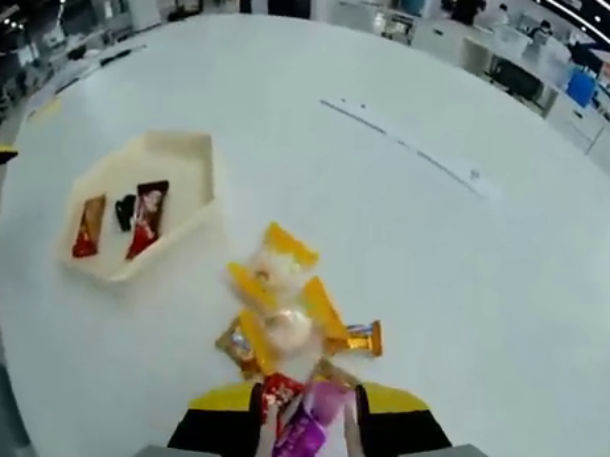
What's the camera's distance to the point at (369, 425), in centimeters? approx. 7.0 centimeters
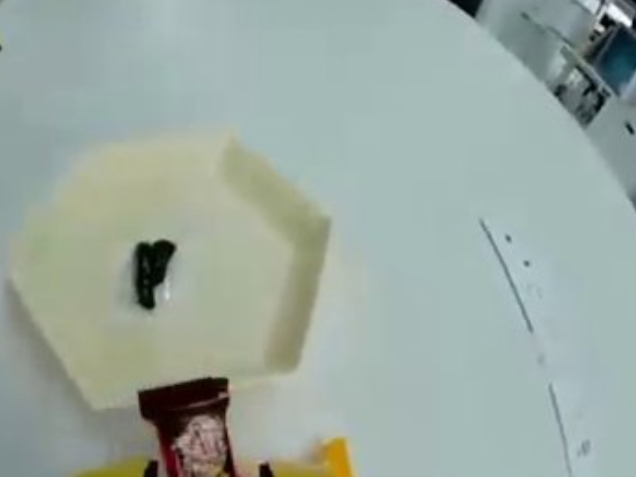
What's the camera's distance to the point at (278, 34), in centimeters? approx. 52.0 centimeters
